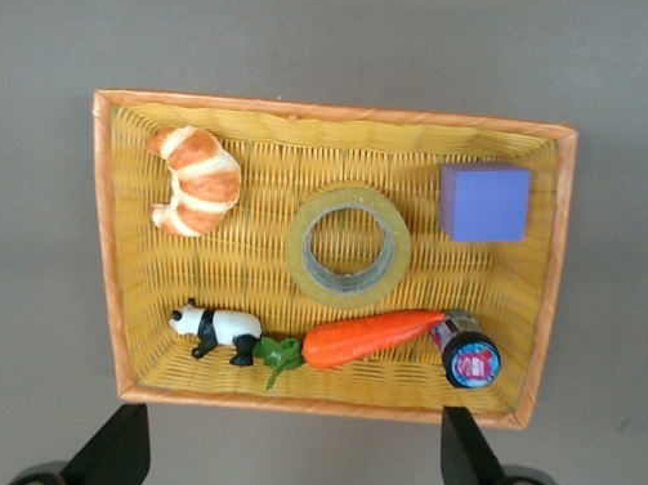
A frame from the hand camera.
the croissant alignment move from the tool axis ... 92 mm to the left and 99 mm up
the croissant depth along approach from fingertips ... 272 mm
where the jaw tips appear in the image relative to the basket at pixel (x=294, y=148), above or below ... Below
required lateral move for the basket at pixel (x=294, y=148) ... Left
